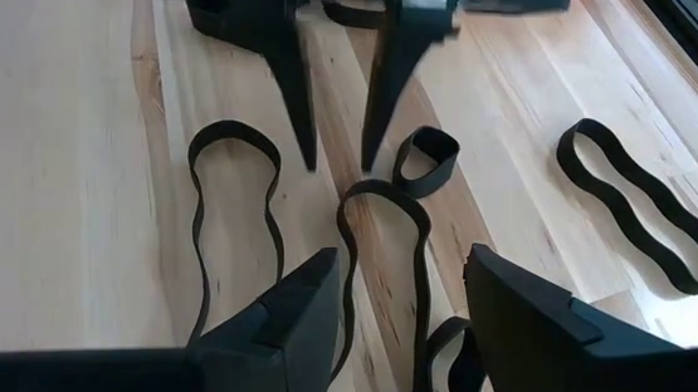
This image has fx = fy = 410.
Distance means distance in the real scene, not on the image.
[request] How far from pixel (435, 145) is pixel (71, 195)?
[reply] About 0.208 m
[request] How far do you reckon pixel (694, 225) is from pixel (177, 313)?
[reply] About 0.342 m
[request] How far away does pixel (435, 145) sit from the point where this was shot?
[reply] About 0.267 m
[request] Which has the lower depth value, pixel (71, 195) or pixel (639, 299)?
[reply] Pixel (71, 195)
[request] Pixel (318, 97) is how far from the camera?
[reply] About 0.275 m
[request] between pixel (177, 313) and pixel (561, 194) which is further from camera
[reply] Pixel (561, 194)
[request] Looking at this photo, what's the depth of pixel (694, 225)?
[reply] About 0.280 m
